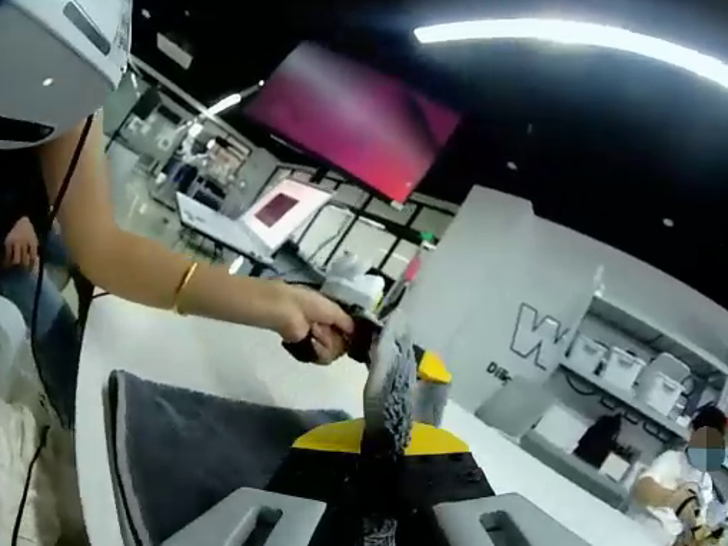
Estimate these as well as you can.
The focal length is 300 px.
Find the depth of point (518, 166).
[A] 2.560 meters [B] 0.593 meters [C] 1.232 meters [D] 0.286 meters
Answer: [A] 2.560 meters
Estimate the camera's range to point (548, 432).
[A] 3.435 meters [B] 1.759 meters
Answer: [B] 1.759 meters
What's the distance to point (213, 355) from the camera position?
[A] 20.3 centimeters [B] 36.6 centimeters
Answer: [B] 36.6 centimeters
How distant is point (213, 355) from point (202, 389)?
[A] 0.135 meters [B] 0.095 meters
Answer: [B] 0.095 meters
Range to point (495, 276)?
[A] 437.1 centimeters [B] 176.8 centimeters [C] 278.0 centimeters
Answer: [C] 278.0 centimeters
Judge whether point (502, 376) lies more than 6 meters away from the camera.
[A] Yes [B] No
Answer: [B] No
